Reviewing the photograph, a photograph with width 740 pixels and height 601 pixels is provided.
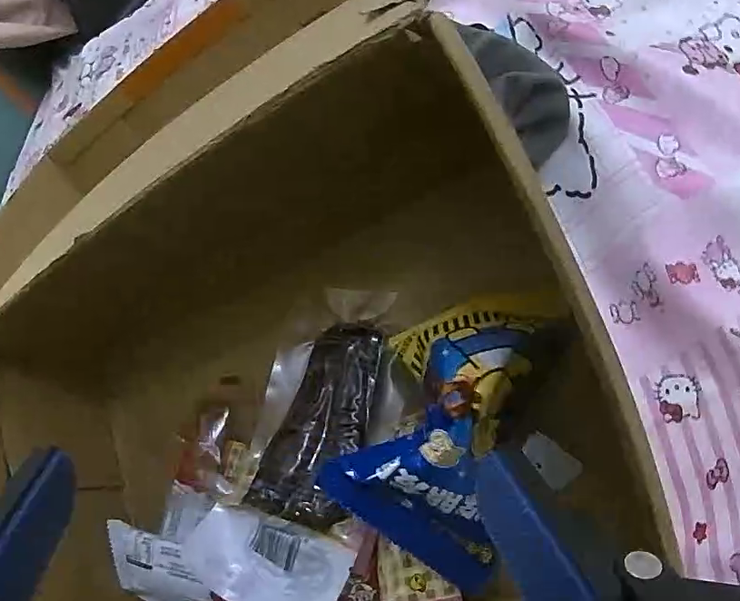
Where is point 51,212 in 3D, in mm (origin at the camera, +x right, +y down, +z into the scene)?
(-218, -62, 338)

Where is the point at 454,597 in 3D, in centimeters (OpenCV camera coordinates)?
(3.4, 10.6, 18.1)

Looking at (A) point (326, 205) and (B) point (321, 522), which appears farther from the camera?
(A) point (326, 205)

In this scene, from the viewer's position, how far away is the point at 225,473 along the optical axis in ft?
0.81

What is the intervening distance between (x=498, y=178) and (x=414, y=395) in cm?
9.8

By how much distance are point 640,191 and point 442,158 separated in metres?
0.09

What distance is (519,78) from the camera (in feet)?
0.80

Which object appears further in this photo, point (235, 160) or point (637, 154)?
point (637, 154)

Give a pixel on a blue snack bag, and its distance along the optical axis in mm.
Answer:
[415,504], 182 mm

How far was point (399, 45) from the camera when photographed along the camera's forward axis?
155 millimetres

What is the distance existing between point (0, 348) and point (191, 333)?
0.11 metres

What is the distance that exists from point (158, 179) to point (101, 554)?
0.22 m

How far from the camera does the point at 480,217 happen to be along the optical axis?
23.5 cm

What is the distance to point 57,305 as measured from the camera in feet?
0.76

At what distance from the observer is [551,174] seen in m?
0.25

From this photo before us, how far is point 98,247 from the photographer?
20.3cm

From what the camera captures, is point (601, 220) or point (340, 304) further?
point (340, 304)

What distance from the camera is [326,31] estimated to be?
0.21 metres
